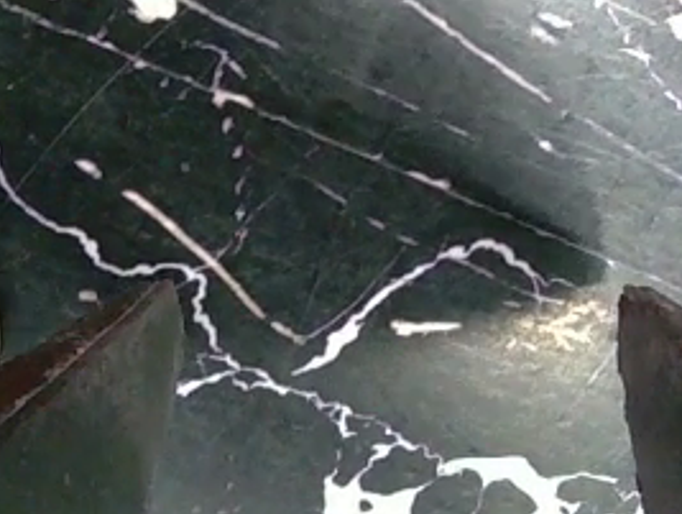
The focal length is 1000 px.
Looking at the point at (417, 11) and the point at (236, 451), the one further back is the point at (236, 451).
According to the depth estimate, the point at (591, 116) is 14.8 centimeters from the camera.
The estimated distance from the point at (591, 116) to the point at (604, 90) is 0.4 centimeters.
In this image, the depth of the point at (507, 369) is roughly 16.4 centimeters.
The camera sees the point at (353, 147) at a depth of 14.7 centimeters.
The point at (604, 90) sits 14.6 centimeters from the camera.
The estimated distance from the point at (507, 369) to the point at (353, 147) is 4.6 centimeters.
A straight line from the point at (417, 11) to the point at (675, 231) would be 5.5 centimeters long.
